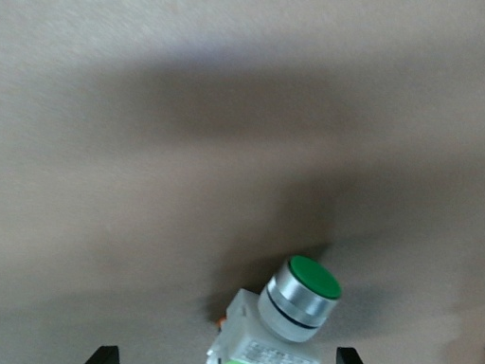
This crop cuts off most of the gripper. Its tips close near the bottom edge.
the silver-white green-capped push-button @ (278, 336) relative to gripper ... Right: 2.1 cm, then up: 1.3 cm, then back: 1.1 cm.
